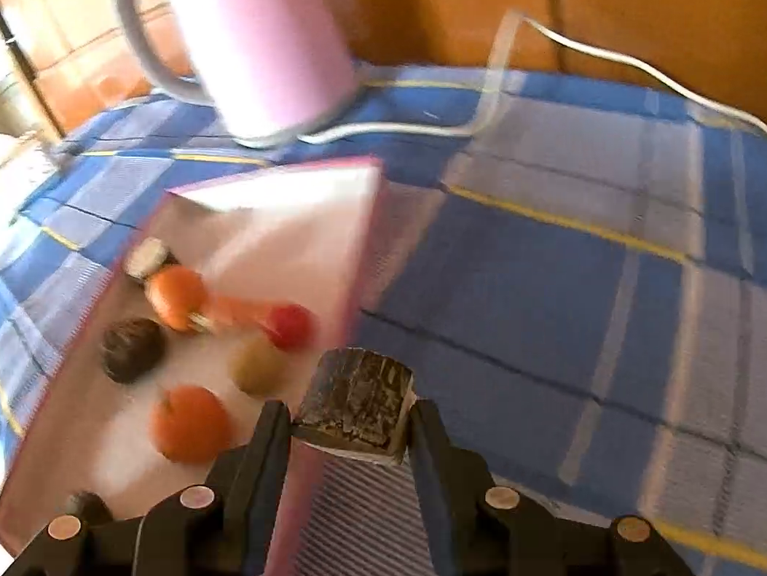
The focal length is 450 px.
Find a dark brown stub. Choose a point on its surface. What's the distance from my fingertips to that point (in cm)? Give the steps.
Where the fingertips would meet: at (351, 415), depth: about 12.9 cm
Dark brown stub: at (358, 400), depth: about 11.0 cm
Forward = object depth - fingertip depth = 11.0 - 12.9 = -1.9 cm
Right of the fingertips: about 0.2 cm
Down from the fingertips: about -0.9 cm
Total distance = sqrt(forward^2 + right^2 + down^2) = sqrt((-1.9)^2 + 0.2^2 + (-0.9)^2) = 2.1 cm
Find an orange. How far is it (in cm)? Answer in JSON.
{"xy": [191, 422], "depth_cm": 18.4}
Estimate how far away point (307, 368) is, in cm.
22.3
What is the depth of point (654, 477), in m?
0.14
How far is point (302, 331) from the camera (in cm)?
22.4
